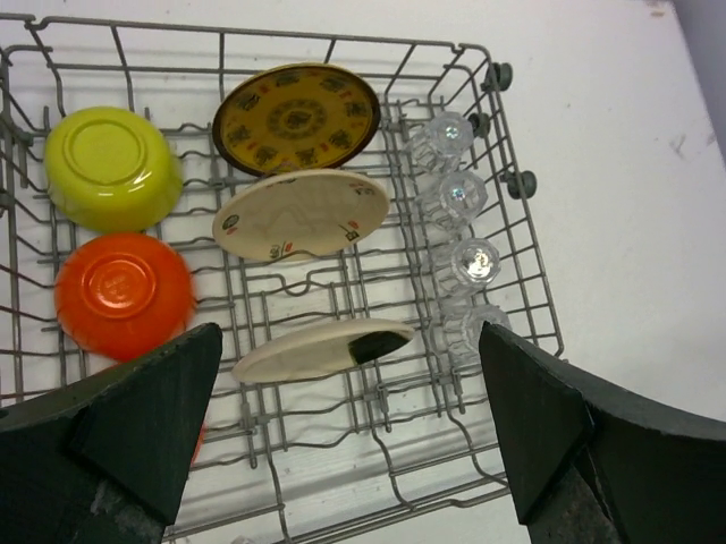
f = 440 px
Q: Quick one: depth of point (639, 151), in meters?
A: The depth is 0.636m.
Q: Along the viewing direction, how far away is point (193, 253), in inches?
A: 16.3in or so.
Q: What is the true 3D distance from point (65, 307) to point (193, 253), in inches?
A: Just about 4.6in.
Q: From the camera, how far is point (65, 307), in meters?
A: Around 0.328m.
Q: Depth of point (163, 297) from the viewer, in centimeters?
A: Around 34.8cm.
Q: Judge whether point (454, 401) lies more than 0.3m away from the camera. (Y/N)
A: Y
